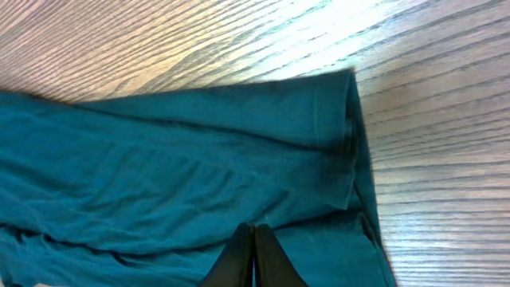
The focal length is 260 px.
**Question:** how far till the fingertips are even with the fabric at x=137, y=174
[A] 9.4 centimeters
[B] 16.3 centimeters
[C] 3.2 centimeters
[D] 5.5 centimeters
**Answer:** B

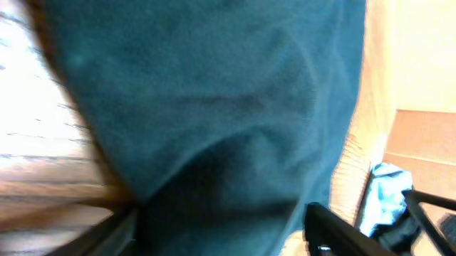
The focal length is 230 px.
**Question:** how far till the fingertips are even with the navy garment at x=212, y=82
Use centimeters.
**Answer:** 1.8 centimeters

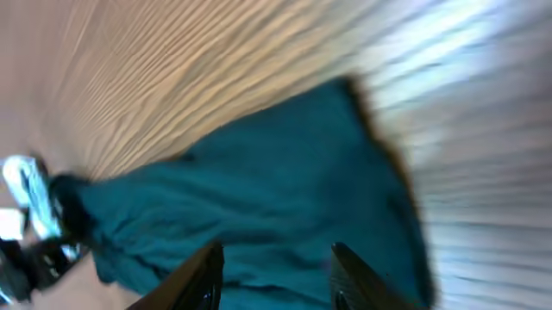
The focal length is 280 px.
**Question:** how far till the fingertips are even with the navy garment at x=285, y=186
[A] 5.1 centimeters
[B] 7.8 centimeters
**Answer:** B

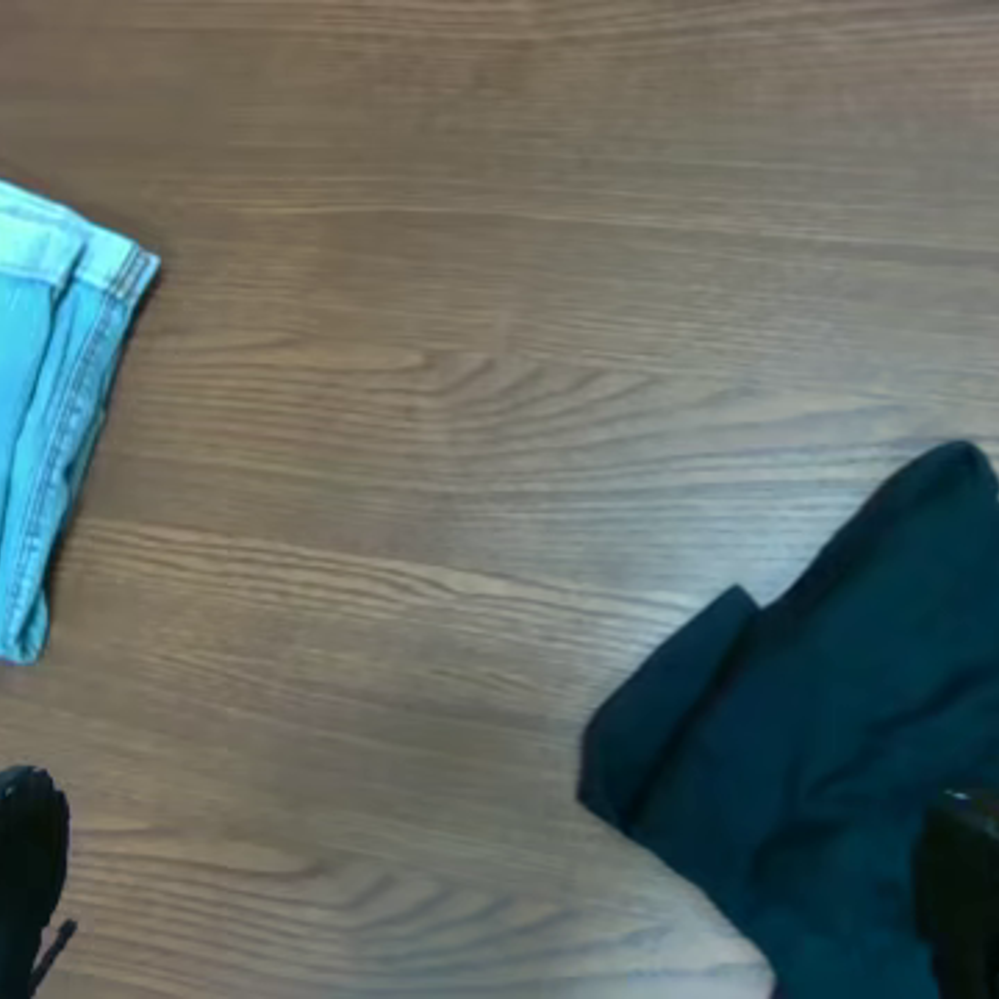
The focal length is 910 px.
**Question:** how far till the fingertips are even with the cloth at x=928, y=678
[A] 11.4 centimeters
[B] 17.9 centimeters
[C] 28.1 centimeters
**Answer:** C

